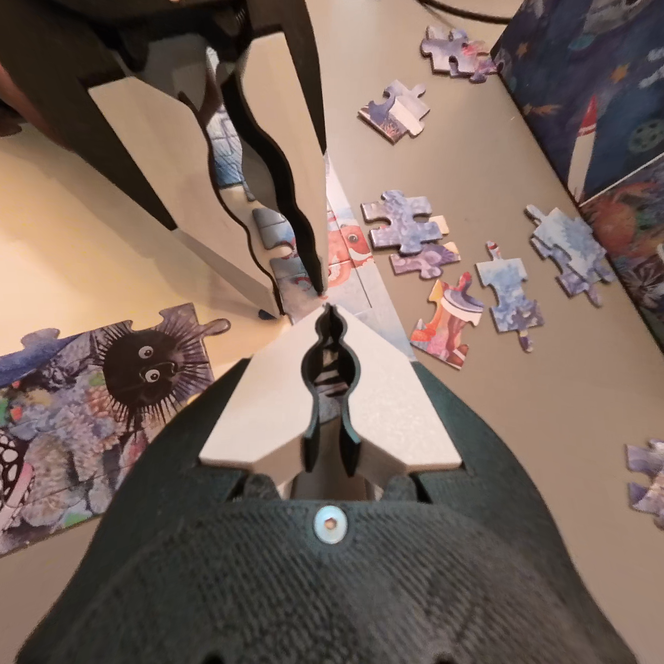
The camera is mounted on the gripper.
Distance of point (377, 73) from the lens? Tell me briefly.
The range from the camera to point (377, 73) is 21.1 cm.

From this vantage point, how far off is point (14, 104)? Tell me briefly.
Seen from the camera, point (14, 104) lies at a depth of 10.0 cm.

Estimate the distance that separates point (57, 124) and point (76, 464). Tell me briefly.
Taking depth into account, point (57, 124) and point (76, 464) are 13.3 cm apart.

